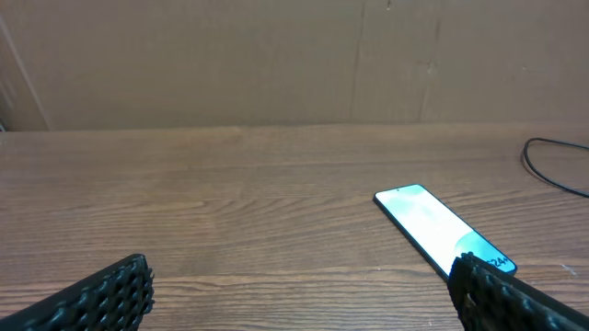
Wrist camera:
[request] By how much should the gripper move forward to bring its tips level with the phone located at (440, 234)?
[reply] 196 millimetres
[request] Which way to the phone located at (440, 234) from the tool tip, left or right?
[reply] Right
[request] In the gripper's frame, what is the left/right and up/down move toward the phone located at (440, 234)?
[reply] Right 163 millimetres, down 144 millimetres
